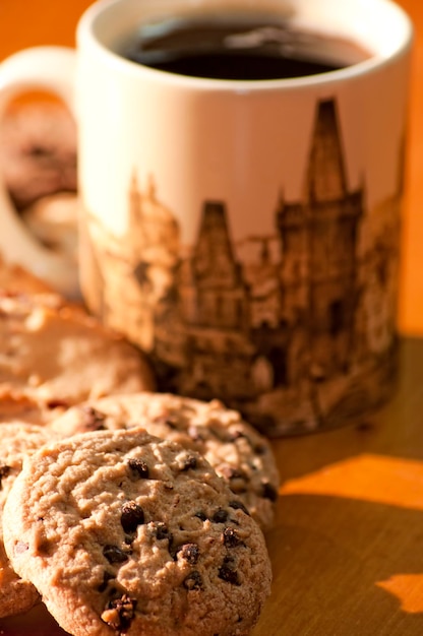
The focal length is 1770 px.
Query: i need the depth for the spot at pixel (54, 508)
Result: 39.3 cm
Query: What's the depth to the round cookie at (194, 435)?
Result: 43.8 cm
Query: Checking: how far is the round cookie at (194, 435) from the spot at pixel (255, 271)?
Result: 4.9 cm
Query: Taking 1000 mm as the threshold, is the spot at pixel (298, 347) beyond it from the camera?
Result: No
